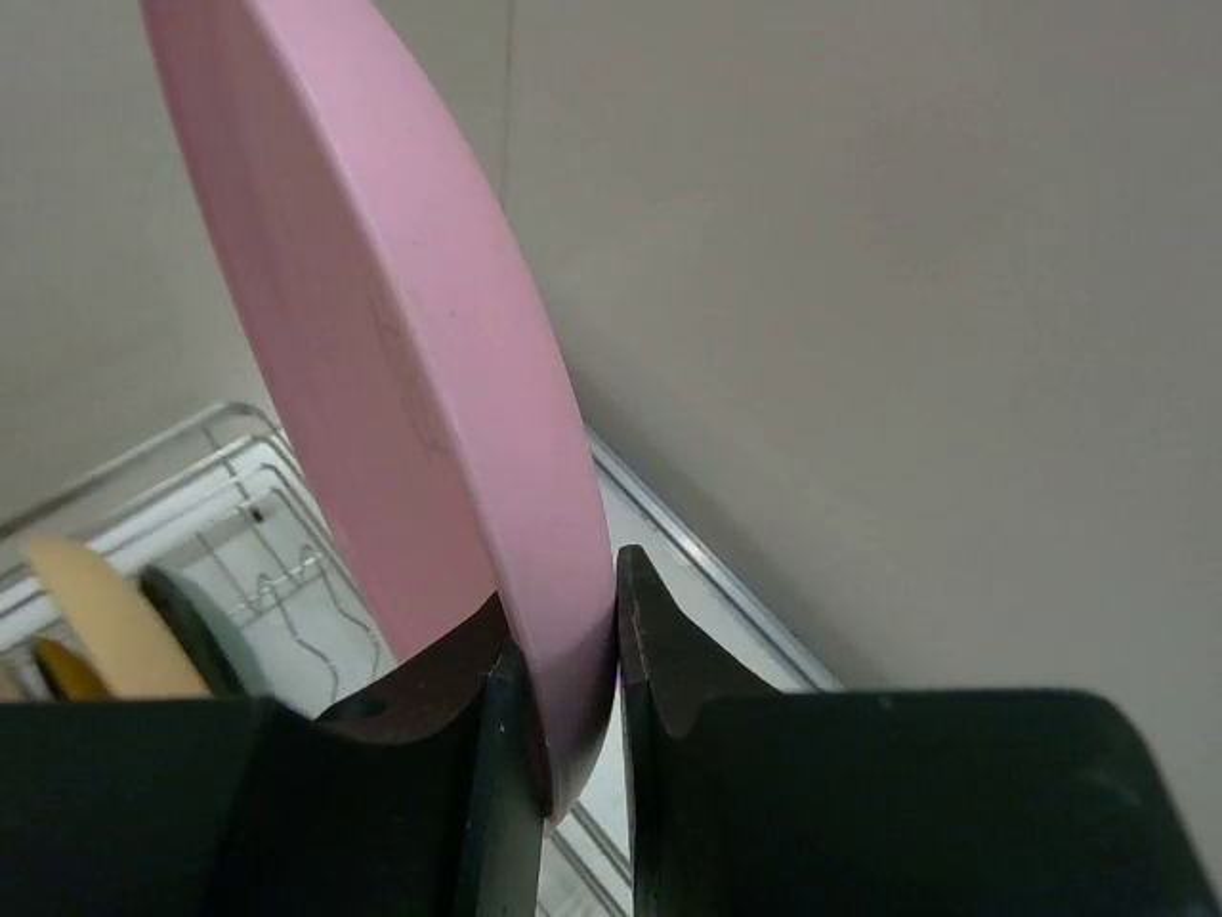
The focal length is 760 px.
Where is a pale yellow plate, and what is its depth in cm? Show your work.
Location: (138, 658)
Edges: (84, 642), (146, 601)
Apparent span = sqrt((146 - 84)**2 + (642 - 601)**2) = 74 px
Actual span ~ 3.1 cm
Depth = focal length * actual span / apparent span = 760 * 3.1 / 74 = 31.8 cm
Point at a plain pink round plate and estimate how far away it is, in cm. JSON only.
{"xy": [340, 157], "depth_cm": 7.7}
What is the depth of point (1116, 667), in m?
0.404
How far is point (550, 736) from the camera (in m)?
0.102
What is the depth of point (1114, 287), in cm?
29.7
